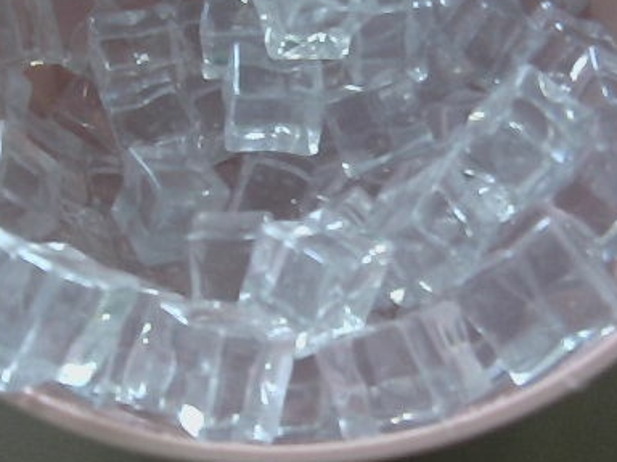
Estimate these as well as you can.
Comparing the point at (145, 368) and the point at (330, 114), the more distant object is the point at (330, 114).
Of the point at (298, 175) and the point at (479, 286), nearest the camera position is the point at (479, 286).
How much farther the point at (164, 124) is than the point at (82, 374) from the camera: 2.9 inches.
